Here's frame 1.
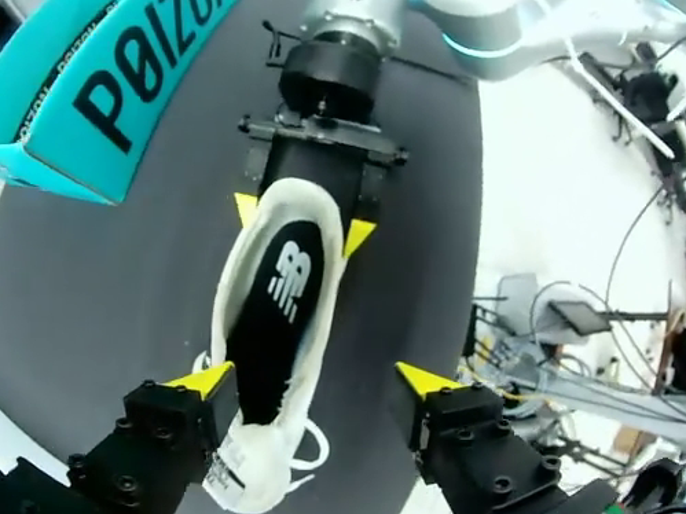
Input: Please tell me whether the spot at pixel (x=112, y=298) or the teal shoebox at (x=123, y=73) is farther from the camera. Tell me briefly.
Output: The spot at pixel (x=112, y=298), I'd say.
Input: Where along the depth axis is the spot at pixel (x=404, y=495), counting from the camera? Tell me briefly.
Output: 25 cm.
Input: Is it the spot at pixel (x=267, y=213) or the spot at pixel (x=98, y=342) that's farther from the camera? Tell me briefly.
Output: The spot at pixel (x=98, y=342), I'd say.
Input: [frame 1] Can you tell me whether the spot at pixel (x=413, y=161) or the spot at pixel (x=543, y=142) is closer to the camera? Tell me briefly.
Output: Closer: the spot at pixel (x=413, y=161)
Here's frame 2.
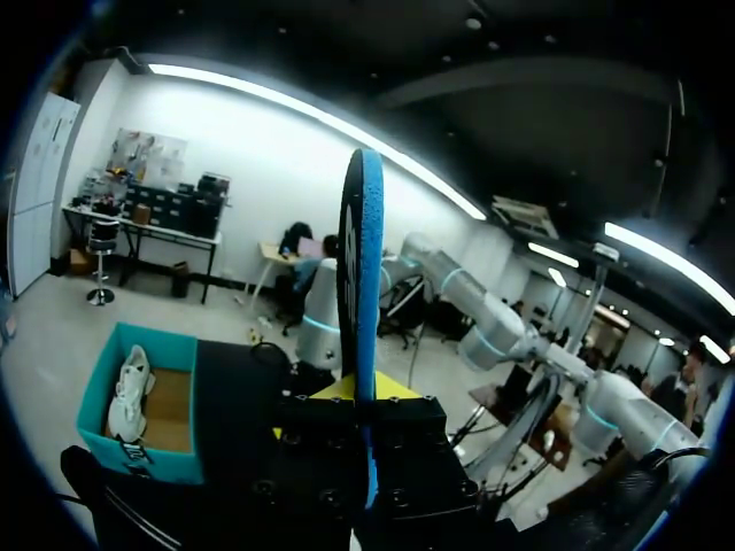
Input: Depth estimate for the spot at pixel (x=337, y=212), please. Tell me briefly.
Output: Depth: 322 cm.
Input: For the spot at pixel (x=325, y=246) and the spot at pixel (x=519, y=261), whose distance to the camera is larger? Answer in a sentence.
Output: The spot at pixel (x=519, y=261) sits farther back.
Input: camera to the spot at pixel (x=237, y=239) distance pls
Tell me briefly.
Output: 264 cm from the camera.
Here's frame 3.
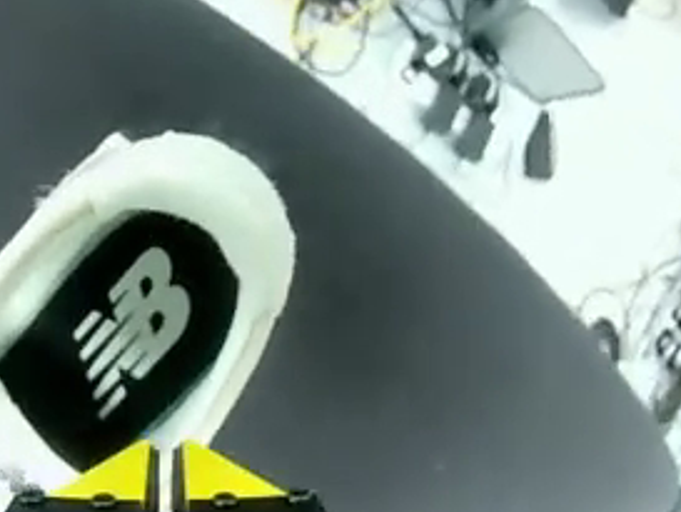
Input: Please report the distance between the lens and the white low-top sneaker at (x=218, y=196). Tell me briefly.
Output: Approximately 11 cm.
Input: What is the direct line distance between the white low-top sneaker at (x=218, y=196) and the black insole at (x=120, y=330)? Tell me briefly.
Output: Somewhere around 9 cm.
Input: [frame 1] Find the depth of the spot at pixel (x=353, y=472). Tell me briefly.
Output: About 25 cm.
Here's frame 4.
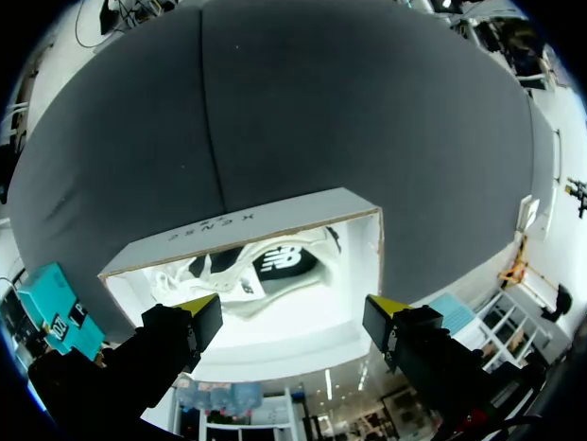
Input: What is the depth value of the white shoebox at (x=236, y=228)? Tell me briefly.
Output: Around 22 cm.
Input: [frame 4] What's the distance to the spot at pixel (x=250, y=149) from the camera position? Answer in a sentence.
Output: It's 25 cm away.
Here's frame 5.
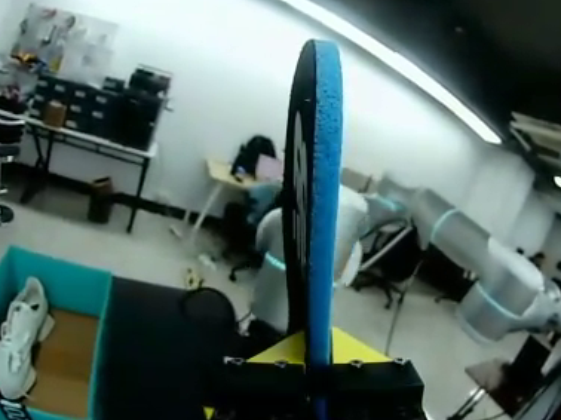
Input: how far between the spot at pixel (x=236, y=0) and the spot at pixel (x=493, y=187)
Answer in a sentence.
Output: The distance is about 441 cm.
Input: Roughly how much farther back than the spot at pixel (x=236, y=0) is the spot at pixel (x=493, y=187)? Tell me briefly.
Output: 159 cm, approximately.
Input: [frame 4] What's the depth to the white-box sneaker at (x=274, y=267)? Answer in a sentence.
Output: The depth is 26 cm.
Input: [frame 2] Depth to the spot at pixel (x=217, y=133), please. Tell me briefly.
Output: 199 cm, roughly.
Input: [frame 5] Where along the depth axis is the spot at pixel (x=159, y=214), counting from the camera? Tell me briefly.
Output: 315 cm or so.
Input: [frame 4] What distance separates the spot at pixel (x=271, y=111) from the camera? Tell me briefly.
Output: Depth: 23 cm.
